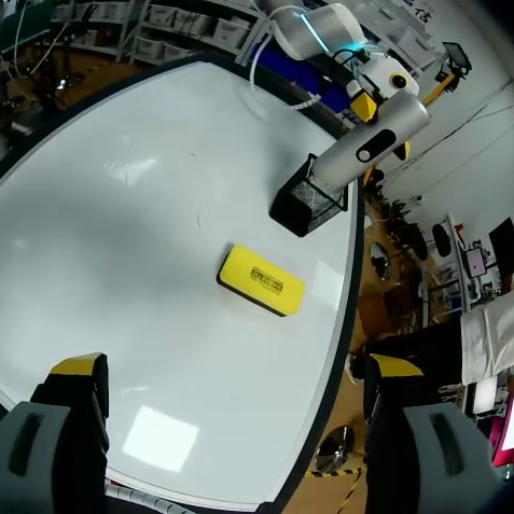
<question>i need the depth for the eraser
In inches, please.</question>
<answer>About 10.8 inches from the camera.</answer>
<question>For my lab report, what is the width of the eraser in inches?</question>
<answer>It's about 2.1 inches across.</answer>
